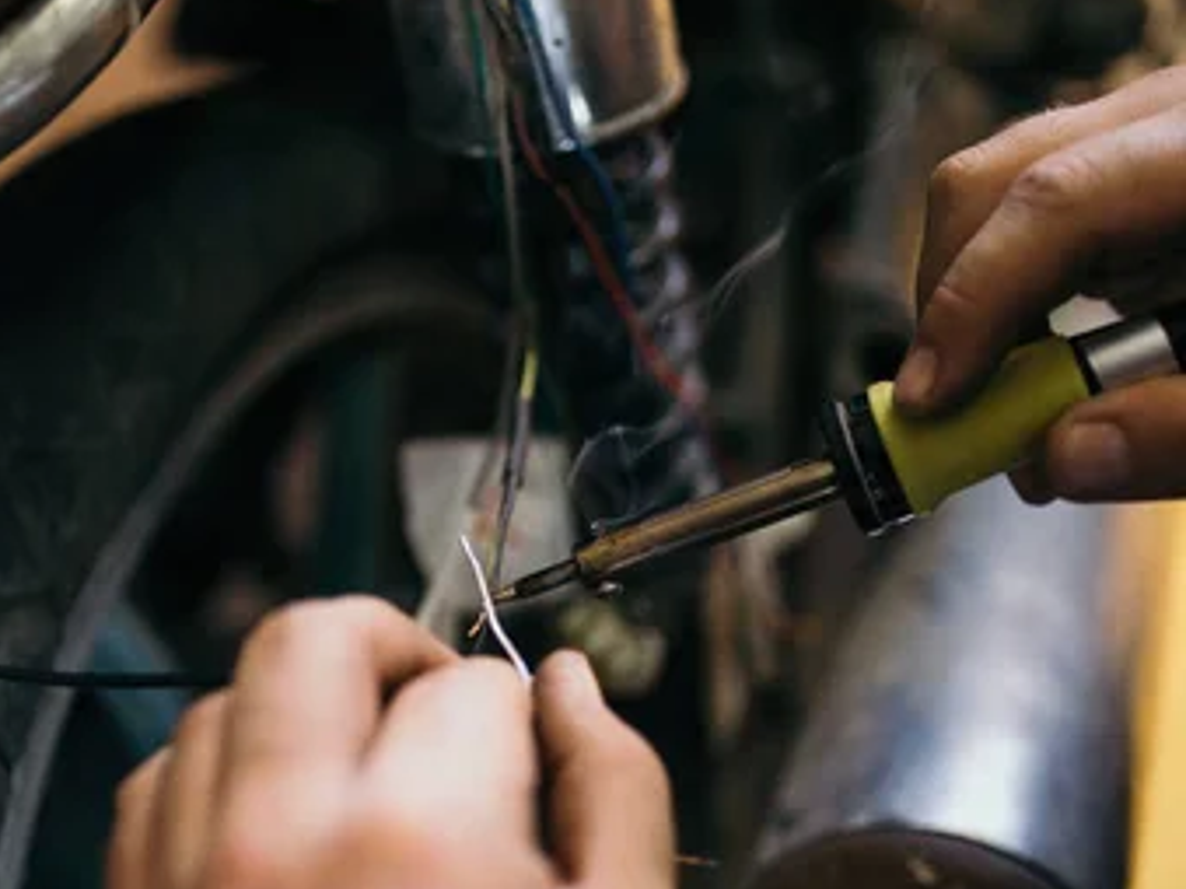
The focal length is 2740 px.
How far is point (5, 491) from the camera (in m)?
0.782
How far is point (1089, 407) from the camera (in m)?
0.658
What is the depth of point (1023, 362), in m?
0.669
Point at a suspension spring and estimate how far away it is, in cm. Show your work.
Pixel: (606, 358)
Endpoints: (624, 141), (634, 516)
Apparent span = √((634 − 624)² + (516 − 141)²) = 375 px
Physical span ≈ 12.1 cm
Distance = focal length × physical span / apparent span = 2740 × 12.1 / 375 = 88.4 cm
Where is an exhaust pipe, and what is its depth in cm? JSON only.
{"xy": [946, 869], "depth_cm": 83.8}
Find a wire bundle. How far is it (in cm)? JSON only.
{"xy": [509, 61], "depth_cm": 78.7}
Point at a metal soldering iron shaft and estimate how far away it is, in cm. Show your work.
Pixel: (687, 530)
Endpoints: (498, 600), (837, 474)
Apparent span = √((837 − 498)² + (600 − 474)²) = 362 px
Physical span ≈ 9.0 cm
Distance = focal length × physical span / apparent span = 2740 × 9.0 / 362 = 68.1 cm
